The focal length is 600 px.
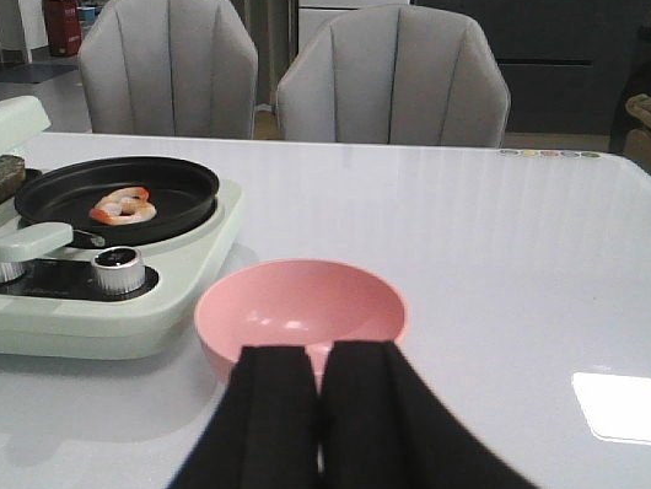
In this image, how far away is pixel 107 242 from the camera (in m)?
0.441

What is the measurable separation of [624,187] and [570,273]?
0.879 feet

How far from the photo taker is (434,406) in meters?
0.089

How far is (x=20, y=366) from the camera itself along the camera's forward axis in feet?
1.352

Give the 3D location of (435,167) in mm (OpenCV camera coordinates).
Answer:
(147, -103, 811)

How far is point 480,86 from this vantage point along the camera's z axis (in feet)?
3.969

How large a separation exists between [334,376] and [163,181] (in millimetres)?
497

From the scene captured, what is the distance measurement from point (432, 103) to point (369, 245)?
785mm

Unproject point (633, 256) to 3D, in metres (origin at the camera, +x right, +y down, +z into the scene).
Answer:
(0.288, 0.011, 0.583)

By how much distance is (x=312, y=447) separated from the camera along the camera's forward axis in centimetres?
8.4

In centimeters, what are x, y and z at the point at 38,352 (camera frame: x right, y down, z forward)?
(-18.2, 6.8, 38.4)

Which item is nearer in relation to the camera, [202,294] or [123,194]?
[202,294]

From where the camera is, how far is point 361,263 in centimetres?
55.7

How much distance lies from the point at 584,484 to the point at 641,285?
25.4 centimetres

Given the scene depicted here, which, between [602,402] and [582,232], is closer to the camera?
[602,402]

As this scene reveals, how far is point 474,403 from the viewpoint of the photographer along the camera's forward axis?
38.8 cm

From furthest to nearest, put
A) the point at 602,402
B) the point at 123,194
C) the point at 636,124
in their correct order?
the point at 636,124, the point at 123,194, the point at 602,402

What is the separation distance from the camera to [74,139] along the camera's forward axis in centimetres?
89.9

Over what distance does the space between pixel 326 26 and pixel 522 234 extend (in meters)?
0.847

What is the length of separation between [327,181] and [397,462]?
2.230 feet

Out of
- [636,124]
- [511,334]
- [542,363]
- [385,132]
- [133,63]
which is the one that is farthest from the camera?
[133,63]

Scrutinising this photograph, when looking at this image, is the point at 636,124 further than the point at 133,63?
No

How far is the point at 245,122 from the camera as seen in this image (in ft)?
5.624
